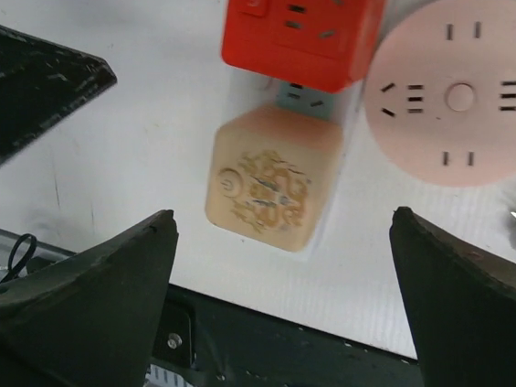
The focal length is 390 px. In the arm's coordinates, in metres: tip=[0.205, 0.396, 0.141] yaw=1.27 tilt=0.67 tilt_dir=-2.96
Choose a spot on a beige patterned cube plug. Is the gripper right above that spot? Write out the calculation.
Beige patterned cube plug: pixel (272, 177)
Where the gripper would land: (313, 186)
Gap right in the picture ≈ -0.020 m
Gap up in the picture ≈ 0.002 m
Picture right, in the arm's axes = (cos(yaw), sin(yaw)) = (cos(1.27), sin(1.27)) = (0.296, 0.955)
Picture up, in the arm's axes = (-sin(yaw), cos(yaw)) = (-0.955, 0.296)
Move = gap right · picture right + gap up · picture up = -0.020 · (0.296, 0.955) + 0.002 · (-0.955, 0.296) = (-0.008, -0.019) m
Target = tip + move = (0.205, 0.396) + (-0.008, -0.019) = (0.197, 0.377) m
Distance to move = √((-0.008)² + (-0.019)²) = 0.021 m
Lined up (within 0.02 m)? 0.021 ≥ 0.02, so no
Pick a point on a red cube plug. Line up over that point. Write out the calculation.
Red cube plug: pixel (300, 7)
Where the gripper would land: (313, 186)
Gap right in the picture ≈ -0.007 m
Gap up in the picture ≈ 0.075 m
Picture right, in the arm's axes = (cos(yaw), sin(yaw)) = (cos(1.27), sin(1.27)) = (0.296, 0.955)
Picture up, in the arm's axes = (-sin(yaw), cos(yaw)) = (-0.955, 0.296)
Move = gap right · picture right + gap up · picture up = -0.007 · (0.296, 0.955) + 0.075 · (-0.955, 0.296) = (-0.074, 0.016) m
Target = tip + move = (0.205, 0.396) + (-0.074, 0.016) = (0.131, 0.412) m
Distance to move = √((-0.074)² + 0.016²) = 0.076 m
Lined up before the move (within 0.02 m)? 0.076 ≥ 0.02, so no
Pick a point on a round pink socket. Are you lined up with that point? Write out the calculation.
Round pink socket: pixel (467, 90)
Where the gripper would land: (313, 186)
Gap right in the picture ≈ 0.063 m
Gap up in the picture ≈ 0.039 m
Picture right, in the arm's axes = (cos(yaw), sin(yaw)) = (cos(1.27), sin(1.27)) = (0.296, 0.955)
Picture up, in the arm's axes = (-sin(yaw), cos(yaw)) = (-0.955, 0.296)
Move = gap right · picture right + gap up · picture up = 0.063 · (0.296, 0.955) + 0.039 · (-0.955, 0.296) = (-0.019, 0.072) m
Target = tip + move = (0.205, 0.396) + (-0.019, 0.072) = (0.186, 0.468) m
Distance to move = √((-0.019)² + 0.072²) = 0.074 m
Lined up (within 0.02 m)? 0.074 ≥ 0.02, so no
